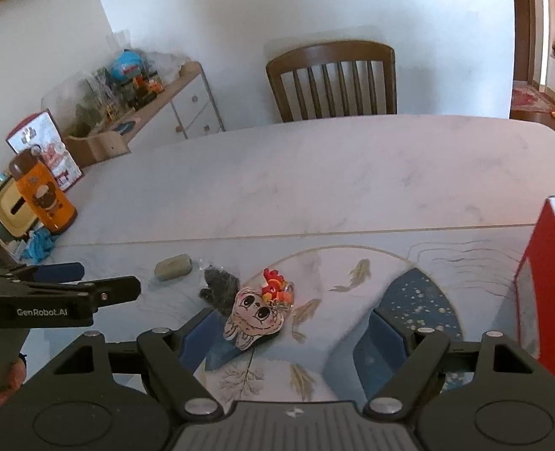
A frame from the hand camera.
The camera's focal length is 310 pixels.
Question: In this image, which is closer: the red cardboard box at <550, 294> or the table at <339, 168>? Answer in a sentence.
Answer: Out of the red cardboard box at <550, 294> and the table at <339, 168>, closest to the camera is the red cardboard box.

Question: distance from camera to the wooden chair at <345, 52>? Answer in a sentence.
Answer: The picture puts the wooden chair at <345, 52> at a depth of 94.5 cm.

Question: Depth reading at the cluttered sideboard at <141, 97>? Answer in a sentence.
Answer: From where the picture was taken, the cluttered sideboard at <141, 97> is about 100.9 cm away.

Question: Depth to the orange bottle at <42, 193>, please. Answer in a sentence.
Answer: The camera sees the orange bottle at <42, 193> at a depth of 50.4 cm.

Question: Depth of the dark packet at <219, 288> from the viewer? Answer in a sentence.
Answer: The distance between the lens and the dark packet at <219, 288> is 31.7 cm.

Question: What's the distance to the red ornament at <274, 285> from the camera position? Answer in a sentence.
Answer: The red ornament at <274, 285> has a depth from the camera of 29.3 cm.

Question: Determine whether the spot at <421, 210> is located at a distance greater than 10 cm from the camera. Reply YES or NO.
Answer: YES

